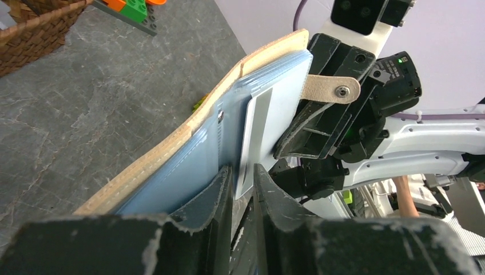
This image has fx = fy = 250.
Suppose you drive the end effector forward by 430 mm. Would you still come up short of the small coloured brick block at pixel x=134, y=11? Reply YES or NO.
NO

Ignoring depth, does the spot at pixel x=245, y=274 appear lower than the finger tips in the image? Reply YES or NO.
YES

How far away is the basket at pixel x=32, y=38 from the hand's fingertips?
~191 mm

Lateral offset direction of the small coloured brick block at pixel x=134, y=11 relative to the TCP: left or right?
left

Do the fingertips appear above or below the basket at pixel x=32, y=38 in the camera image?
below

